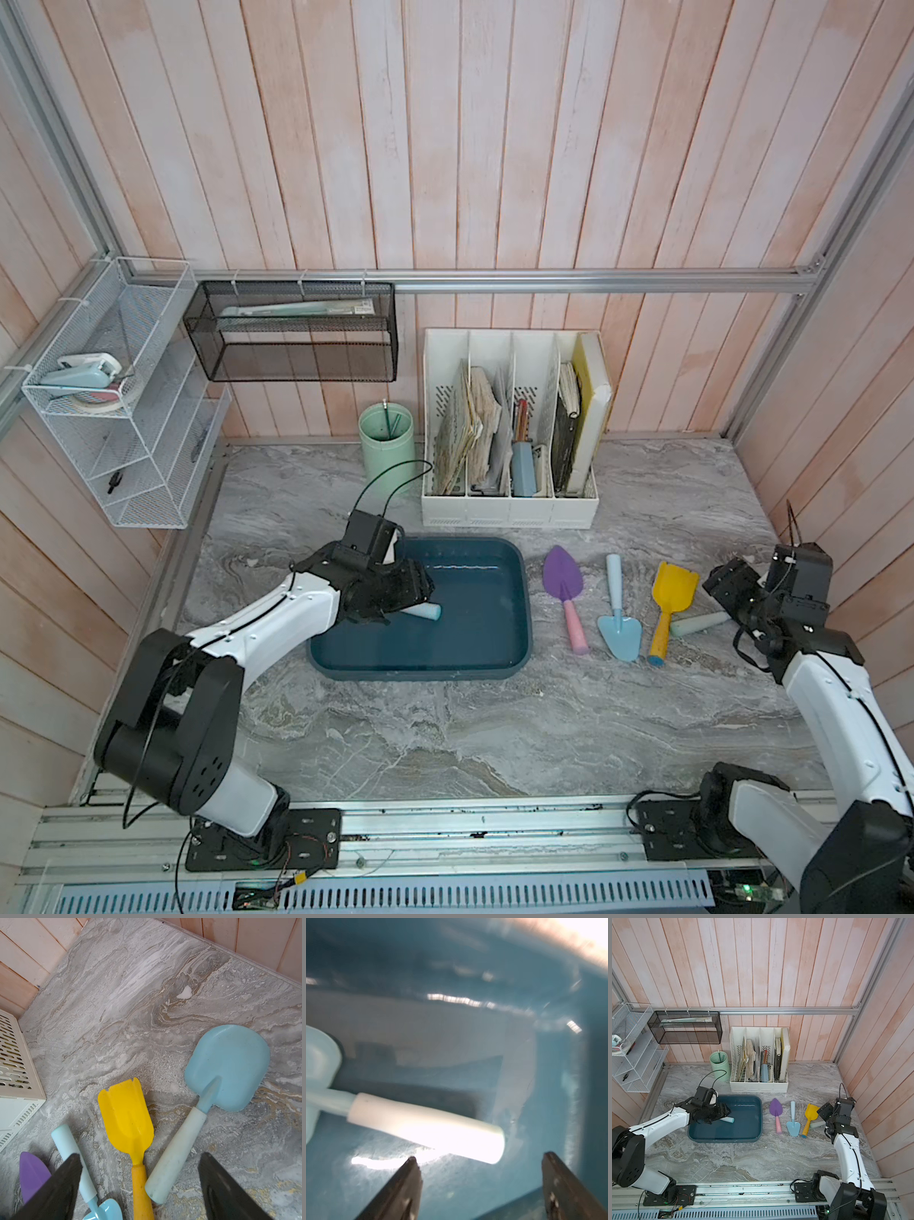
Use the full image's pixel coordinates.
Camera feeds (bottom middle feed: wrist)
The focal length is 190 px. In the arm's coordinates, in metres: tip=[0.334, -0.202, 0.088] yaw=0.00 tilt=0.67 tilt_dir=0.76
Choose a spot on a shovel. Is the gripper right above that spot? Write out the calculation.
Shovel: at (426, 1123)
Going straight down, the gripper lands at: (452, 1130)
Error right in the image ≈ -0.016 m
Error up in the image ≈ 0.005 m
Image right, in the arm's axes = (cos(yaw), sin(yaw)) = (cos(0.00), sin(0.00)) = (1.000, 0.000)
Image up, in the arm's axes = (-sin(yaw), cos(yaw)) = (0.000, 1.000)
Move = error right × image right + error up × image up = -0.016 × (1.000, 0.000) + 0.005 × (0.000, 1.000) = (-0.016, 0.005) m
Goal = tip + move = (0.334, -0.202) + (-0.016, 0.005) = (0.318, -0.197) m
Distance to move = √((-0.016)² + 0.005²) = 0.017 m
Lined up (within 0.02 m)? 0.017 < 0.02, so yes
